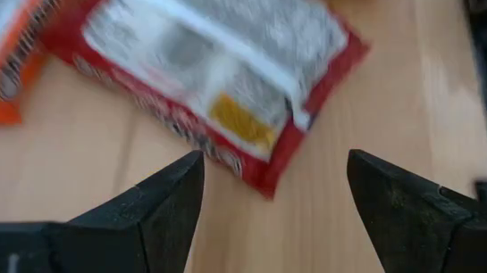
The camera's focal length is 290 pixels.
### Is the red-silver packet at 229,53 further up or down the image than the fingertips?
Up.

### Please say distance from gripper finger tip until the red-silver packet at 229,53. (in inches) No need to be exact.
3 inches.

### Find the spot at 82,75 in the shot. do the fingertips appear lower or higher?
Lower.

